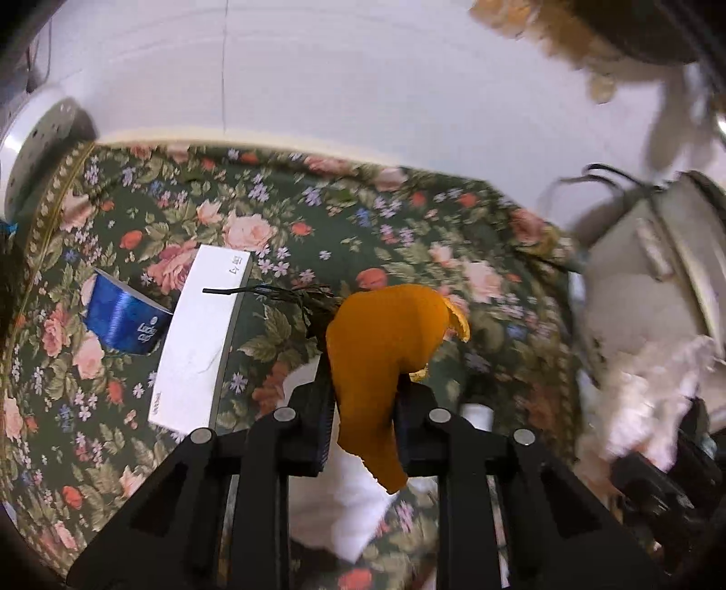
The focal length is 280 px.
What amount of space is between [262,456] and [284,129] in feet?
1.004

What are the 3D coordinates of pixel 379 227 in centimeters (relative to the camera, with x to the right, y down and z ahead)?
(1.7, -7.2, 29.9)

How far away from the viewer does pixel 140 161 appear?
0.251 metres

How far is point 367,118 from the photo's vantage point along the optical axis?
0.816ft

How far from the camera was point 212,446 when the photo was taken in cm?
6.0

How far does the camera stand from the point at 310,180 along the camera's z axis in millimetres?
301

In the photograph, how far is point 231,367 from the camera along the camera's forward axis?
0.195m

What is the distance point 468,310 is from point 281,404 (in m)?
0.201

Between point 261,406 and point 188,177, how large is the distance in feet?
0.893

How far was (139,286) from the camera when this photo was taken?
198mm

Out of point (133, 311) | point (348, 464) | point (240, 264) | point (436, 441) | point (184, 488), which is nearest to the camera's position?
point (184, 488)

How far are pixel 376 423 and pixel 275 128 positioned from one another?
0.986ft

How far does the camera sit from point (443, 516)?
0.151 ft

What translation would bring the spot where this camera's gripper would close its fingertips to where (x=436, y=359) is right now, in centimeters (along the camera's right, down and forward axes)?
(6.5, 2.4, 11.1)

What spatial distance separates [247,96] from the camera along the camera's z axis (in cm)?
22.1

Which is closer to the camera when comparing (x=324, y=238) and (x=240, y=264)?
(x=240, y=264)

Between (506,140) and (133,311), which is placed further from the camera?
(506,140)

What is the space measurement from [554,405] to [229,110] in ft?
1.619

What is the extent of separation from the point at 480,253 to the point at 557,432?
23.7 centimetres

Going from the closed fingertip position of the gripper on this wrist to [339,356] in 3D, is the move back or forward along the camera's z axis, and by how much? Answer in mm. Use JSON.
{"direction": "back", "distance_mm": 37}

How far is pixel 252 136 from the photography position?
0.865 ft

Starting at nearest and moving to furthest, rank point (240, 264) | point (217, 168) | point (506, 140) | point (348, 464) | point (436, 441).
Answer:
1. point (436, 441)
2. point (348, 464)
3. point (240, 264)
4. point (506, 140)
5. point (217, 168)

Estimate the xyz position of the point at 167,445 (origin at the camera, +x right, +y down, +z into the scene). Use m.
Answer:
(-0.149, 0.115, 0.149)

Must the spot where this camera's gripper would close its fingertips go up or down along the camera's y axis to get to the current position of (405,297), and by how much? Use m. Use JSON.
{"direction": "up", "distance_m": 0.033}

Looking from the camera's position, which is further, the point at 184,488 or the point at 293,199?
the point at 293,199

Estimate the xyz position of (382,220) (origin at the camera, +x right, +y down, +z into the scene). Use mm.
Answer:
(20, -82, 305)

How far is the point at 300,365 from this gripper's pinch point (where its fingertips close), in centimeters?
9.6
